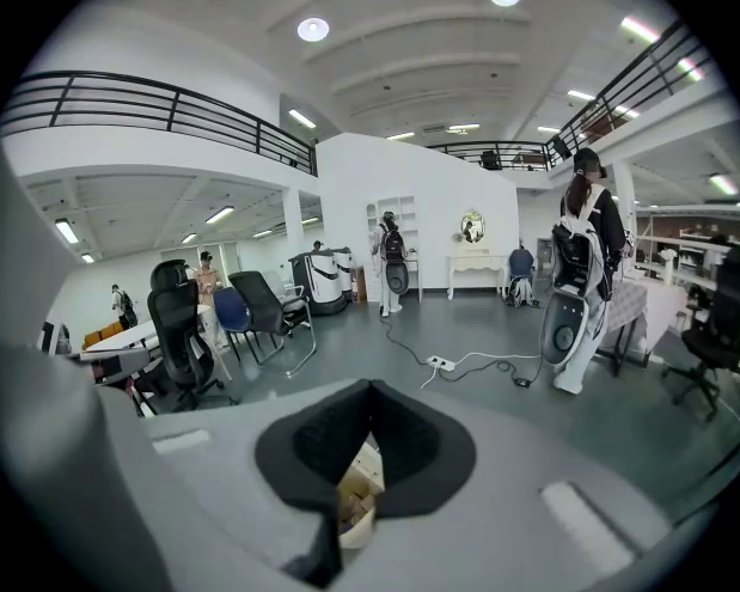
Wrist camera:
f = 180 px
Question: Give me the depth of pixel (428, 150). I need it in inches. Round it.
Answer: 111 in

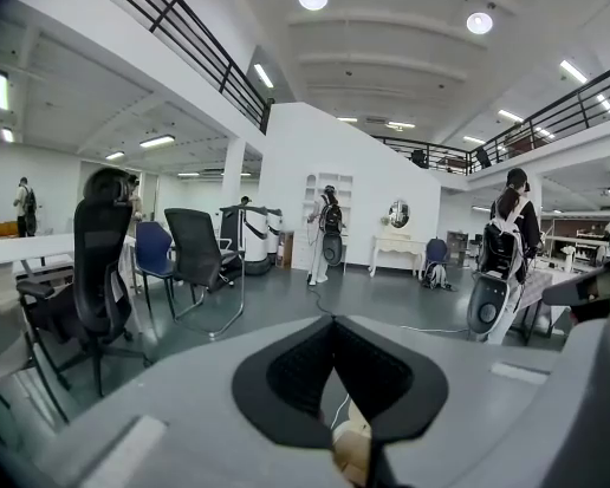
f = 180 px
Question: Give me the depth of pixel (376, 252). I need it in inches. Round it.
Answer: 127 in

